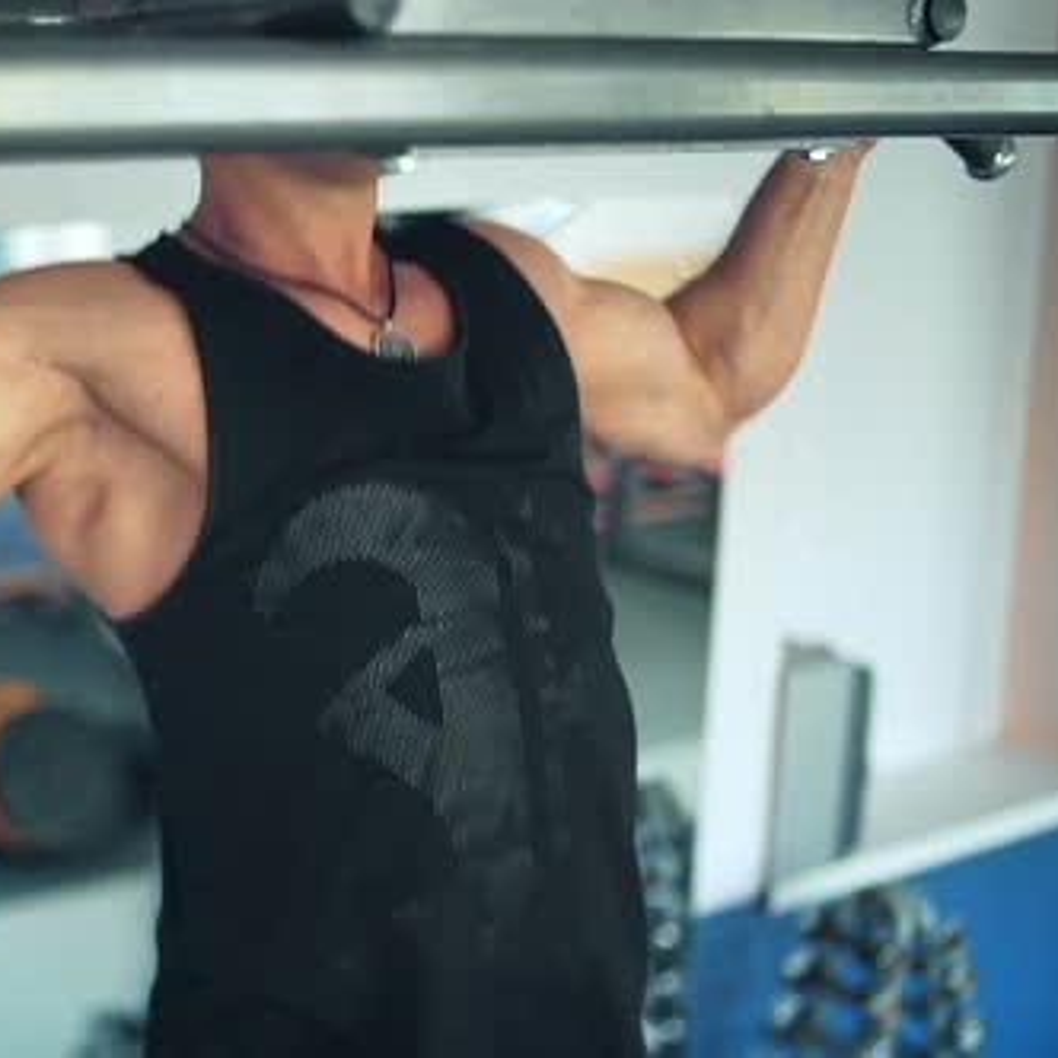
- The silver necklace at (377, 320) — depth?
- 159.1 cm, roughly.
